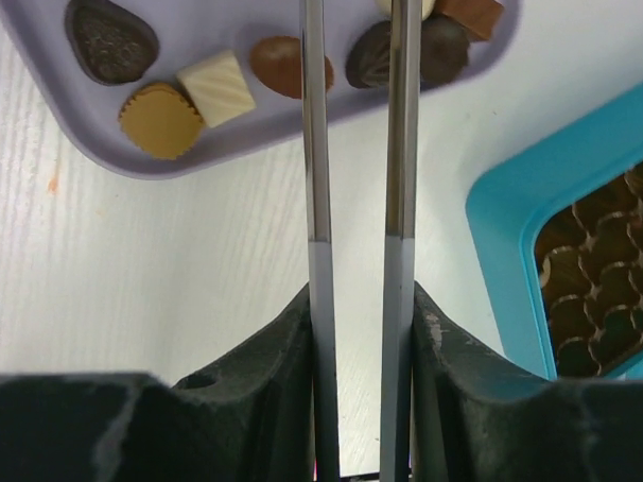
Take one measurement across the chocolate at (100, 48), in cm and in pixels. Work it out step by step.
Physical span ≈ 2.8 cm
Edges: (85, 72), (126, 10)
Apparent span = sqrt((126 - 85)^2 + (72 - 10)^2) = 74 px
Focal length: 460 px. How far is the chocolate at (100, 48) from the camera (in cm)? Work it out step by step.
Distance = focal length * physical span / apparent span = 460 * 2.8 / 74 = 17.4 cm
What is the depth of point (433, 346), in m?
0.089
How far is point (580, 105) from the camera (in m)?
0.295
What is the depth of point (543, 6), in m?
0.255
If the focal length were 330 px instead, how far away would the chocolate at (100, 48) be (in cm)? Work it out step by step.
Distance = focal length * physical span / apparent span = 330 * 2.8 / 74 = 12.5 cm
